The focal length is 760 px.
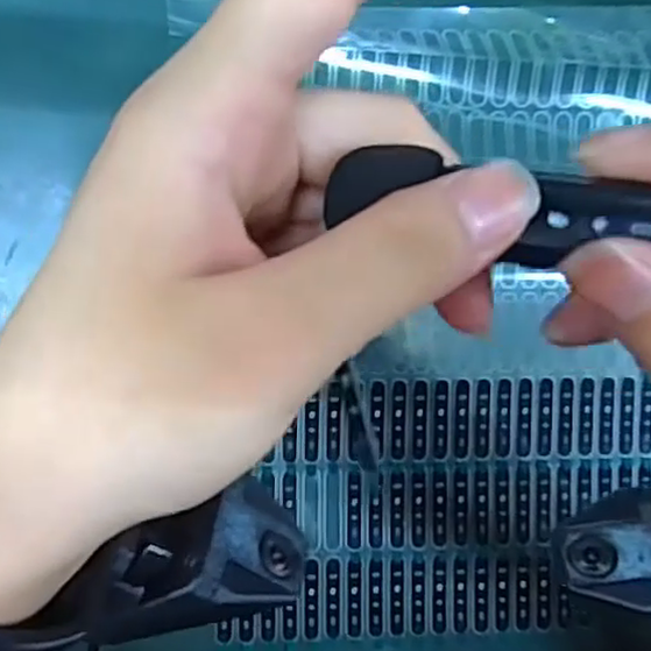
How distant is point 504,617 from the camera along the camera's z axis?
1.102 feet

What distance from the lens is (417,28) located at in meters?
0.310

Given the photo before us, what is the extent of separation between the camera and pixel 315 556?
1.031 feet

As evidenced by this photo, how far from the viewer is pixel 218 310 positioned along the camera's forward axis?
104mm

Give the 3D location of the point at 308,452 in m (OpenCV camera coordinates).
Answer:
(-0.009, 0.052, 0.312)

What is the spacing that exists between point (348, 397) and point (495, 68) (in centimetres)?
14.0

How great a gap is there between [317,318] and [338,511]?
22.4cm

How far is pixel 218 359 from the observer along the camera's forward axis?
0.339 feet

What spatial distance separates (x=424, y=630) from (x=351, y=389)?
10.6 centimetres

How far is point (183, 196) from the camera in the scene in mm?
109

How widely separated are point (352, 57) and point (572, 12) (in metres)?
0.100

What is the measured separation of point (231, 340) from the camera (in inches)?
4.06

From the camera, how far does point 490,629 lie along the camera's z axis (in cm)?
33.4

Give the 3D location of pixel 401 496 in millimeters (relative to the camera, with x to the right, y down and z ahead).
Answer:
(29, 71, 322)

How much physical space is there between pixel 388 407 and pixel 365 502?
40 mm

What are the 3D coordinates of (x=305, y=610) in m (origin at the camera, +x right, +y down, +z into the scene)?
(-0.010, 0.117, 0.314)

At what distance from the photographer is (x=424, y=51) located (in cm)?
30.2
